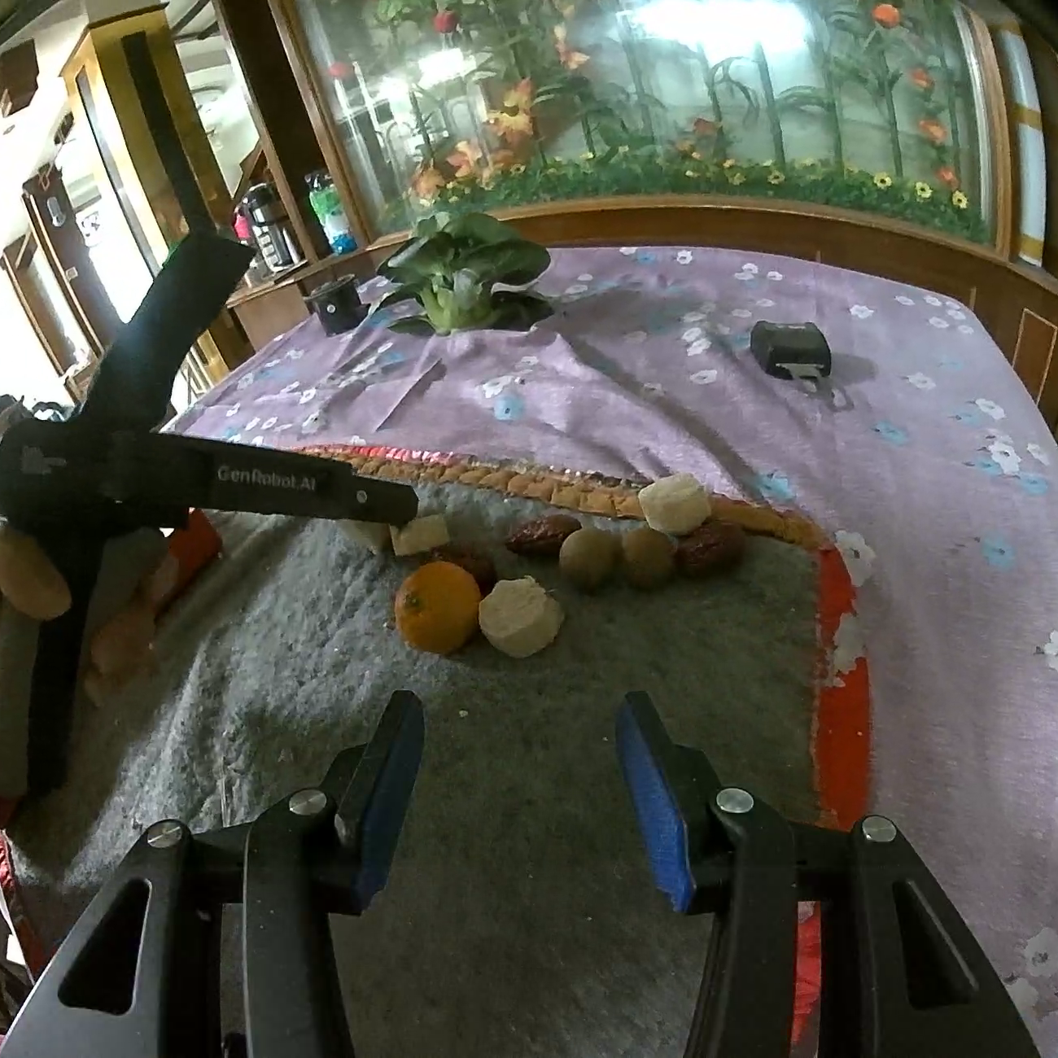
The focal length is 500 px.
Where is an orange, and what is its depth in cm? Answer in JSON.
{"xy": [436, 604], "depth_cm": 17.8}
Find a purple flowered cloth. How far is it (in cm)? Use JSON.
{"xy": [924, 456], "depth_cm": 20.0}
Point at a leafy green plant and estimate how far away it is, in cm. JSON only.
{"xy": [459, 266], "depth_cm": 35.6}
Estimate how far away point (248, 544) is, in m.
0.27
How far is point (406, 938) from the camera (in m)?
0.12
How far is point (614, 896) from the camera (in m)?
0.12
